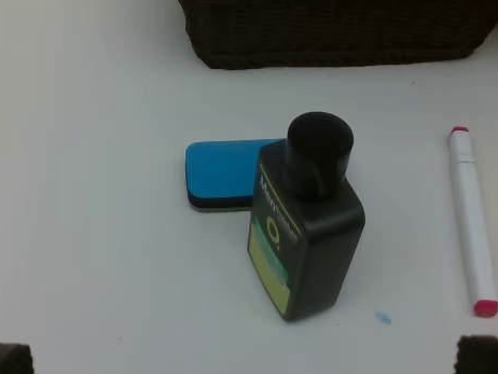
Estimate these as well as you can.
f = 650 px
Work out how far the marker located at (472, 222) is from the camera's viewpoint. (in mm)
Roughly 435 millimeters.
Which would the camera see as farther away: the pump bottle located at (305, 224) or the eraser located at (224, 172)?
The farther one is the eraser.
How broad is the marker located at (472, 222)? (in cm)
I'd say 1.8 centimeters.
